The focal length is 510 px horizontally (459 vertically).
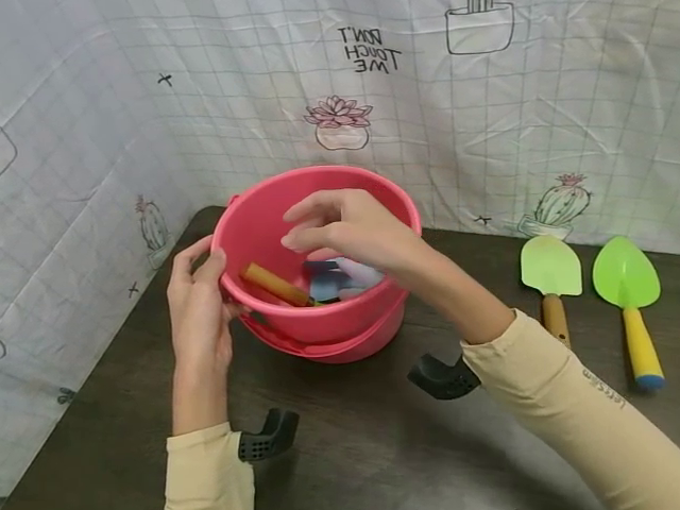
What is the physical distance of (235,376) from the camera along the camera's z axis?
2.019ft

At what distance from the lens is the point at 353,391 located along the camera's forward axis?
577 millimetres

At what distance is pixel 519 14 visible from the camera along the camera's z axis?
425 mm

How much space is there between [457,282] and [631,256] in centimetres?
35.7

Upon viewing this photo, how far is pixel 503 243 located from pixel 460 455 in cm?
29.0

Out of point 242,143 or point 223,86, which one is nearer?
point 223,86

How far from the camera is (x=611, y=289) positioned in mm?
592

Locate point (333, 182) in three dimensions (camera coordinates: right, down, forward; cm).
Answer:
(-0.8, -8.9, 55.8)

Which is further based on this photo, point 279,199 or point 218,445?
point 279,199

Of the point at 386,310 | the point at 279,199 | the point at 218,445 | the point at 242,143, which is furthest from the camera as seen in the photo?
the point at 242,143

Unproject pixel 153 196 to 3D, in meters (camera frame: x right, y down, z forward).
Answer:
(-0.258, -0.091, 0.709)

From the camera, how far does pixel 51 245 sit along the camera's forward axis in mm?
538

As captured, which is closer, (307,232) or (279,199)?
(307,232)

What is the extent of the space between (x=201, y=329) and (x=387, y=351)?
0.775 feet

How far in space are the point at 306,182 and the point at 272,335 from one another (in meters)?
0.184

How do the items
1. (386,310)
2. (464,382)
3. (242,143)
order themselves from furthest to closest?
(242,143) → (386,310) → (464,382)

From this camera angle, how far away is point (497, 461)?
0.504 meters

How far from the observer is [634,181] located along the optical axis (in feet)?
1.785

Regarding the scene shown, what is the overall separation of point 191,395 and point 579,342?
407 mm

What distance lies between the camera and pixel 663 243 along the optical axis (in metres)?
0.610

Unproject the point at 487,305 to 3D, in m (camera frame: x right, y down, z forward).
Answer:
(0.101, 0.038, 0.356)

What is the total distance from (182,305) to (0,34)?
31.5 centimetres

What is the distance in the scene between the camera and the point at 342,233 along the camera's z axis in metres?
0.386
